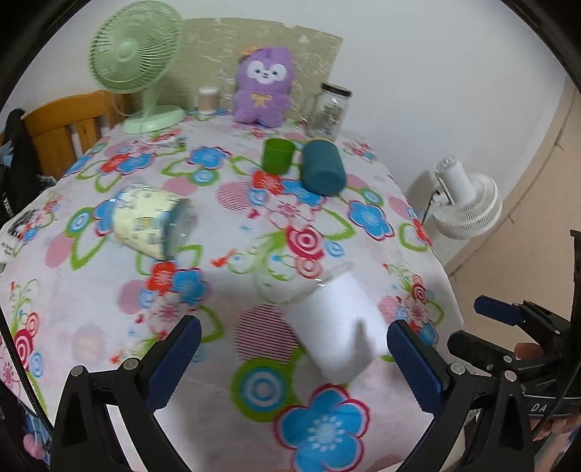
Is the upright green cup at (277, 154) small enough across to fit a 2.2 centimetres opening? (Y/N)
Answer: N
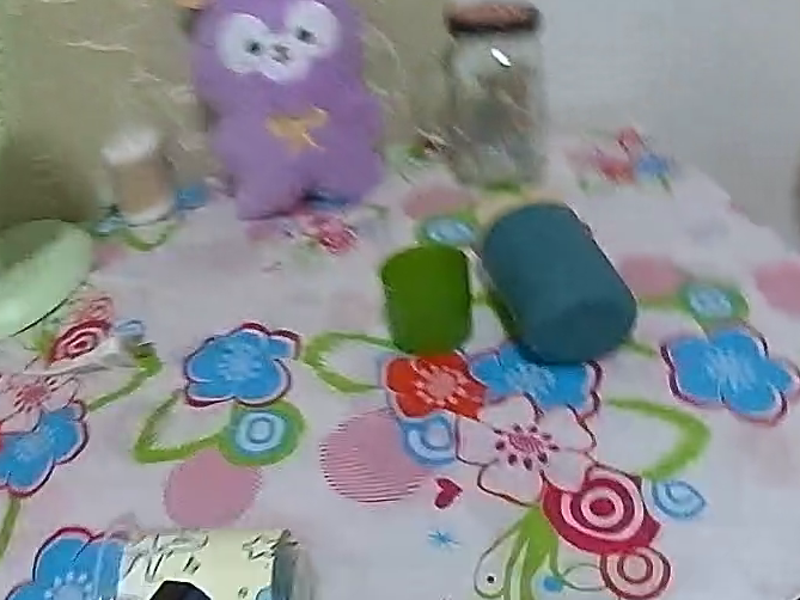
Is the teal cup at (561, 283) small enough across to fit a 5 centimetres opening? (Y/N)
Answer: N
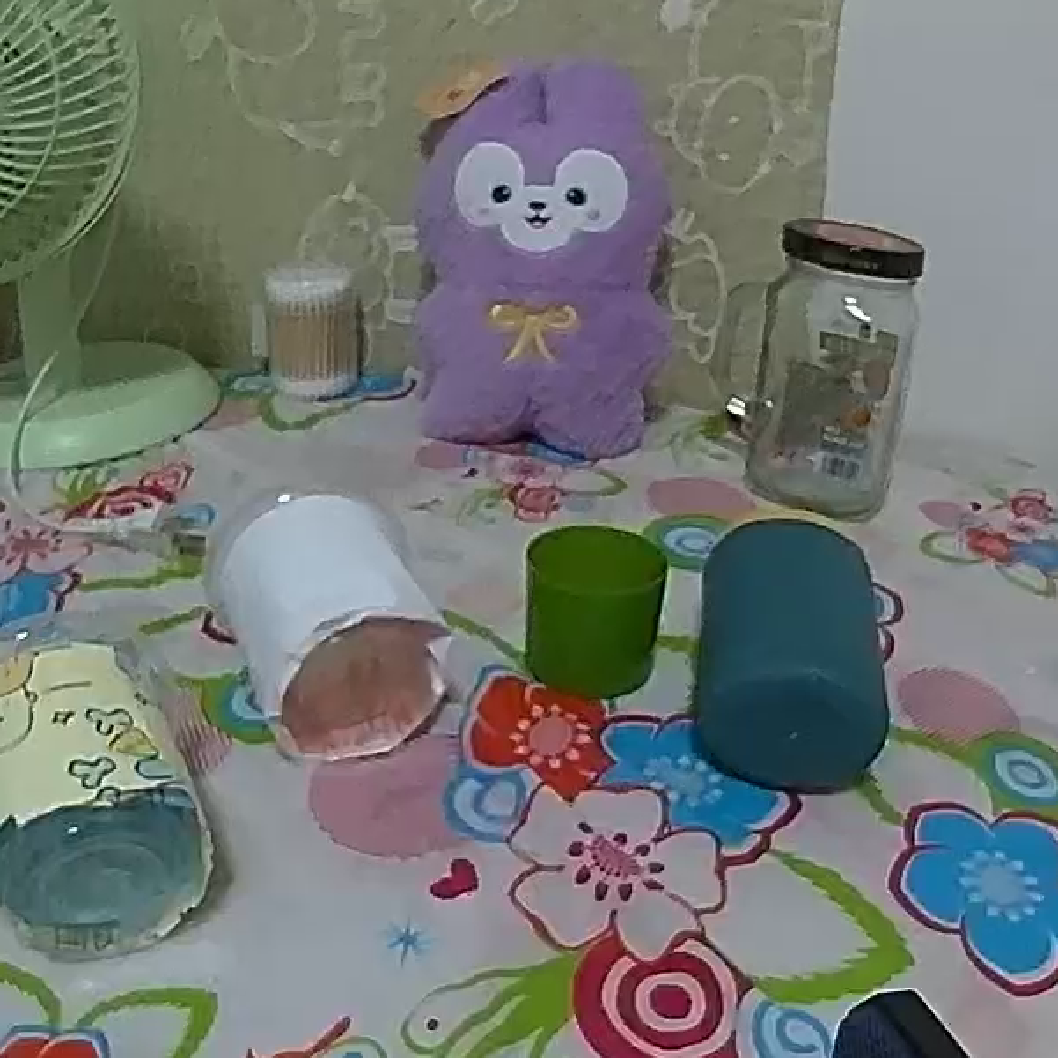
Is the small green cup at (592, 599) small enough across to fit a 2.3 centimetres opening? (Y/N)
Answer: N
